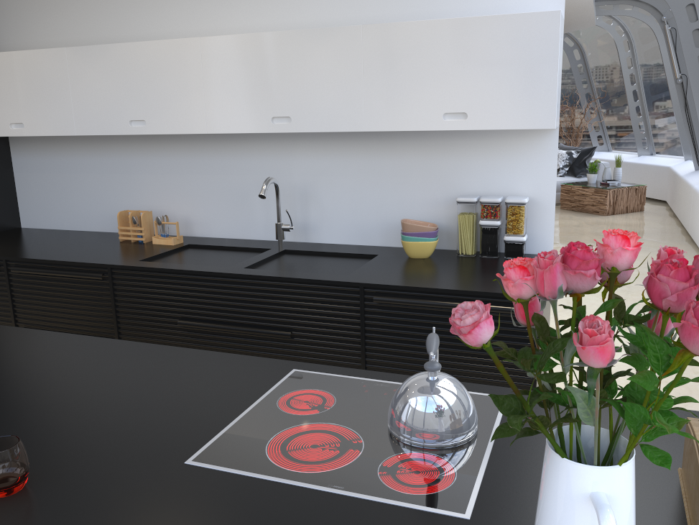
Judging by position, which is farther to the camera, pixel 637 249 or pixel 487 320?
pixel 637 249

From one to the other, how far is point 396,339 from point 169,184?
2045mm

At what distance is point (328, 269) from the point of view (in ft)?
10.7

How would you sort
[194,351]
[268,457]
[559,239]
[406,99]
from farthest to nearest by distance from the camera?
[559,239] > [406,99] > [194,351] > [268,457]

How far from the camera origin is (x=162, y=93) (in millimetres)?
3620

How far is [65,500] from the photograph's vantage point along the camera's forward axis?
1303 mm

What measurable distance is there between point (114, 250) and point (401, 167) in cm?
175

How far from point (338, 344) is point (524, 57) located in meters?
1.58

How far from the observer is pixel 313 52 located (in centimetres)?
325

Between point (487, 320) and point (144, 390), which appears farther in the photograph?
point (144, 390)

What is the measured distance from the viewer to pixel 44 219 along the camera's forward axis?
4.60 meters

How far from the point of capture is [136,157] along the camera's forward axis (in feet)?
13.8

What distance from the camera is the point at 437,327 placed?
2.84 meters

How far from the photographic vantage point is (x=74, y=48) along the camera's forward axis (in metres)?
3.77

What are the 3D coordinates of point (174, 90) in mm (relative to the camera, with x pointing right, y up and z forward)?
(-981, 963, 3587)

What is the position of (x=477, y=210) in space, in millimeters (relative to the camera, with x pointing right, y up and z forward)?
(676, 275, 3360)

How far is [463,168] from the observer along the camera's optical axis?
3448 millimetres

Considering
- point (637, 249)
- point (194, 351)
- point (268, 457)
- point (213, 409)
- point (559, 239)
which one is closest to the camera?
point (637, 249)

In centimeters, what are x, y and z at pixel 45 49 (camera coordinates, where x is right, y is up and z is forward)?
(-183, 128, 384)

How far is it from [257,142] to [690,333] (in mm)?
3388

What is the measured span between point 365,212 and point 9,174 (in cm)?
269

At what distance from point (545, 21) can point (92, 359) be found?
2.33 m
